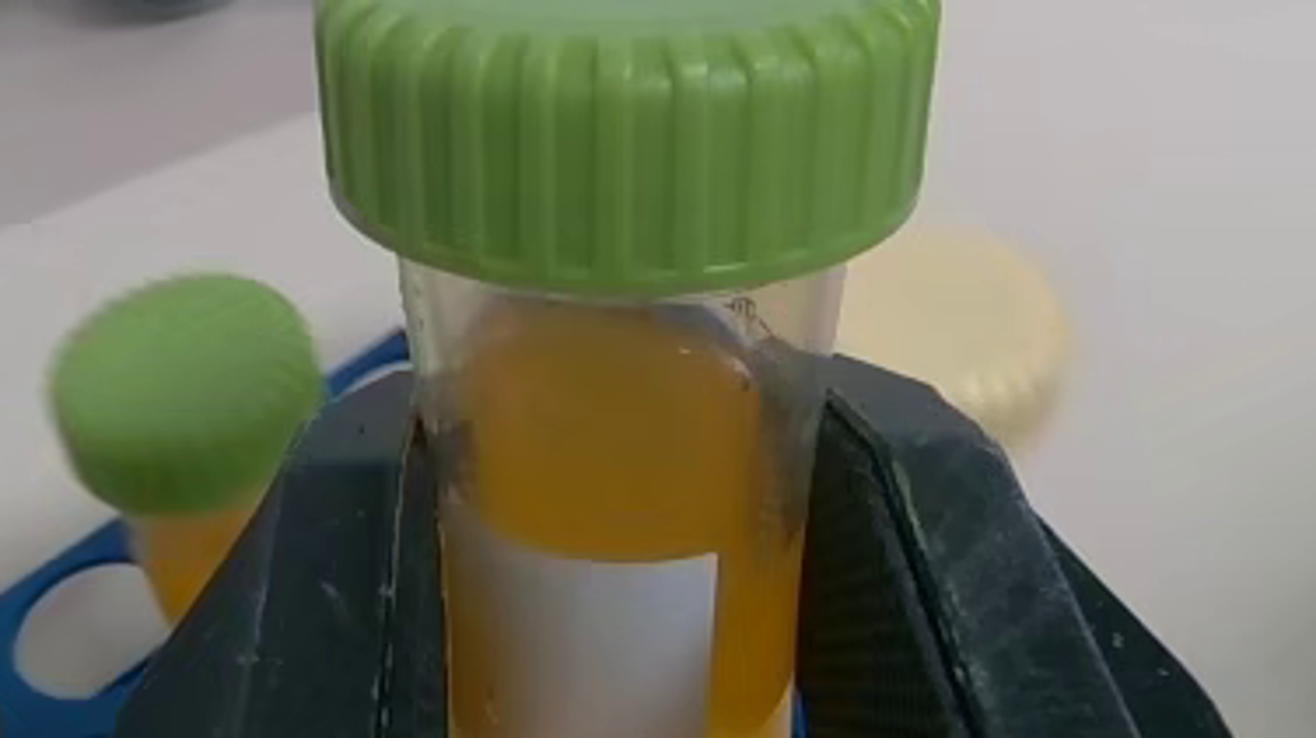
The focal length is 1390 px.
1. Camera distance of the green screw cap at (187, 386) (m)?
0.180 m
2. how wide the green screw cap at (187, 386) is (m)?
0.035 m
